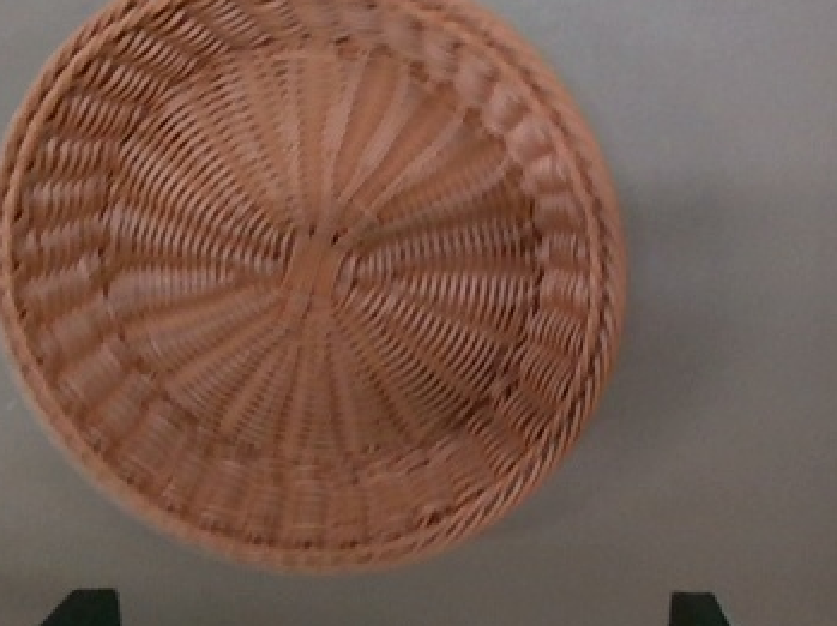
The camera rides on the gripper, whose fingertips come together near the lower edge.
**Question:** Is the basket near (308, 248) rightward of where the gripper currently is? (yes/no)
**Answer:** no

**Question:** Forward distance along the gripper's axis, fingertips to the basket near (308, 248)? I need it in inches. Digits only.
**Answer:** 12.2

